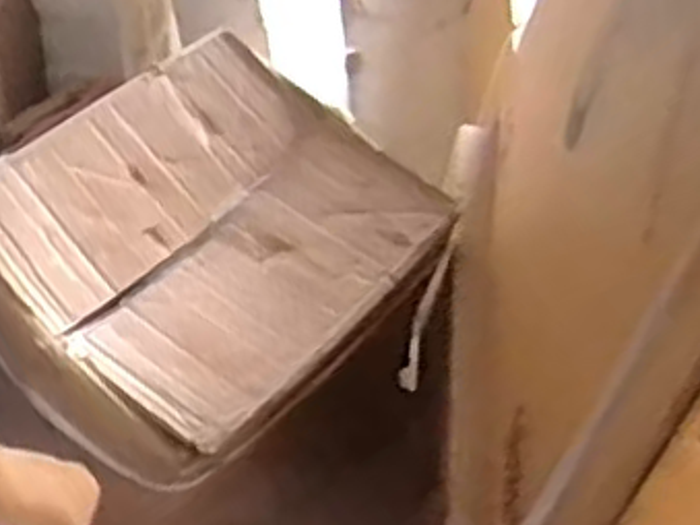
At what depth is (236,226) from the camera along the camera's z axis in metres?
1.47

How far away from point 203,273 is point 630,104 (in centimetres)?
55.9

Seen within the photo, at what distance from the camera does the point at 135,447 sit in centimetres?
124.3

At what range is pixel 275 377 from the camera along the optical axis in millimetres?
1288

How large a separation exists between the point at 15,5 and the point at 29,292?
0.57 meters

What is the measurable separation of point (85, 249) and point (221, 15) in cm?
47.8

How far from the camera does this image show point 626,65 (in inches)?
43.55

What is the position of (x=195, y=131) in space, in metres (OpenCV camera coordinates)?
(-0.196, -0.163, 1.476)

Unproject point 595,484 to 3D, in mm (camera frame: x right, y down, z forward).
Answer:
(157, 145, 815)

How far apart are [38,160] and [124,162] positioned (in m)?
0.11

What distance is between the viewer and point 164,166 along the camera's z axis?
1.45m

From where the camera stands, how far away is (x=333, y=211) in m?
1.49

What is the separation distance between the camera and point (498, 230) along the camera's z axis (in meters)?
1.59

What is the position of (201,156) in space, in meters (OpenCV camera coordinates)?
(-0.188, -0.132, 1.474)

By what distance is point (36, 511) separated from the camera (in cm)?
37.2

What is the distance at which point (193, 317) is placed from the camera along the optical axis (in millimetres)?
1349
